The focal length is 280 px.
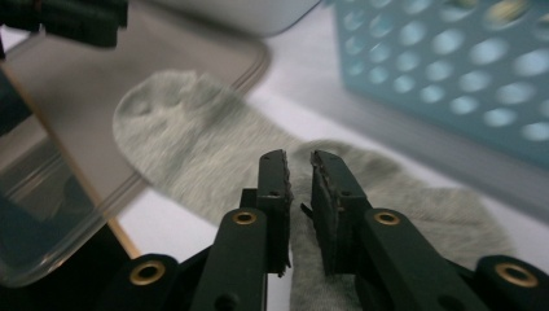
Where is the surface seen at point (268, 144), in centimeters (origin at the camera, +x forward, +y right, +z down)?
(17.2, -0.3, -0.7)

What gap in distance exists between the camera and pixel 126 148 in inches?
7.18

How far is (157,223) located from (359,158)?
118mm

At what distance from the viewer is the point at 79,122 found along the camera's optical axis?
0.753ft

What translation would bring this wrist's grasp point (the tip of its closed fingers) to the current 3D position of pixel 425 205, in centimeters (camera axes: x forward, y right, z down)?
(0.0, 5.2, 1.4)

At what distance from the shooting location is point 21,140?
0.770 feet

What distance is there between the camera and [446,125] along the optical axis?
0.148 m

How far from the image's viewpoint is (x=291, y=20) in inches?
9.19

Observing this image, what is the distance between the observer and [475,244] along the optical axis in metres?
0.096

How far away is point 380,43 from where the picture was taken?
13.8cm

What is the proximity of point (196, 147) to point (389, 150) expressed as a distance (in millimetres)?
114

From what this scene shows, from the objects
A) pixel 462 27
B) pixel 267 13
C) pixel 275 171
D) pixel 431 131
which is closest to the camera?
pixel 275 171

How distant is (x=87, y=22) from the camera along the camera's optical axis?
0.173 m

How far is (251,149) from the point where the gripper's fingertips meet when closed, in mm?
64

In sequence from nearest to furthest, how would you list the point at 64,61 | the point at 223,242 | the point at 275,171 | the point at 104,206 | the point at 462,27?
the point at 223,242
the point at 275,171
the point at 462,27
the point at 104,206
the point at 64,61

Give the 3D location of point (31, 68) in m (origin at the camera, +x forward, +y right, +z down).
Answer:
(0.304, -0.263, -0.095)

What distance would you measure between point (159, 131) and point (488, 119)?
0.182 meters

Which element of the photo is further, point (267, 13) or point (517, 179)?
point (267, 13)

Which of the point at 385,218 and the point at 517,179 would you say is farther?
the point at 517,179

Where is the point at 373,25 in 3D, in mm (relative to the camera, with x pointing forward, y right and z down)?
(133, 47, -62)

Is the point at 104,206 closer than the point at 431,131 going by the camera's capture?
No

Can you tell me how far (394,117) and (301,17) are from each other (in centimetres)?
13.2

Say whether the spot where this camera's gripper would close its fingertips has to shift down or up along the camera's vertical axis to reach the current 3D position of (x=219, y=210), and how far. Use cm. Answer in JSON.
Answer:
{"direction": "down", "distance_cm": 2.3}

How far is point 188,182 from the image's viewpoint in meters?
0.168

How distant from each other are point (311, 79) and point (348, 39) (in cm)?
5.0

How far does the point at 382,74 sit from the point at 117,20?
0.549 feet

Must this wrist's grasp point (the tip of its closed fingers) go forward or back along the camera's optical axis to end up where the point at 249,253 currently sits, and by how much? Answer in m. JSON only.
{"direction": "back", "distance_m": 0.055}
